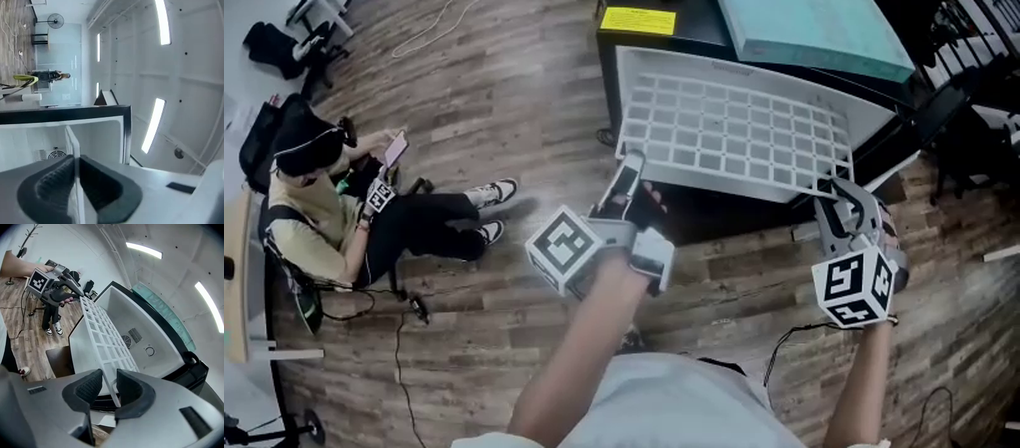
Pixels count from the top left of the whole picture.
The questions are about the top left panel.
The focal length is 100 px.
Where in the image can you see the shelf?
[72, 151]

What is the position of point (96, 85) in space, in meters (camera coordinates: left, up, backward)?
(0.750, 1.387, -5.096)

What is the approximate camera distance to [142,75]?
10.889ft

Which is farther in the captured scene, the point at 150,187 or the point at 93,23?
the point at 93,23

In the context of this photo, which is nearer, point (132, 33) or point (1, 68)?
point (1, 68)

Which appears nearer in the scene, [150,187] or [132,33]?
[150,187]

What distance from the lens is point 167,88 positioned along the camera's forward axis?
8.662ft

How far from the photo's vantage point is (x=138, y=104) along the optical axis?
11.914ft

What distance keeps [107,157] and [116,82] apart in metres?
4.59

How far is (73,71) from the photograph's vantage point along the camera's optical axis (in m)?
4.30

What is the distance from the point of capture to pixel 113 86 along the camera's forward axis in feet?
15.86

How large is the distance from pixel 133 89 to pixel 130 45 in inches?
66.20

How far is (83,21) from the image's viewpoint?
3710 mm

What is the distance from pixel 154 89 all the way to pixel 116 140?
311.4 centimetres

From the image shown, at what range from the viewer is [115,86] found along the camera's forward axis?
15.524 ft

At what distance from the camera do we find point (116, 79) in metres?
4.59

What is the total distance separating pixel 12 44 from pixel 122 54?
3943 mm

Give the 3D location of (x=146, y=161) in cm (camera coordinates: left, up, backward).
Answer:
(-120.5, -163.8, -327.4)
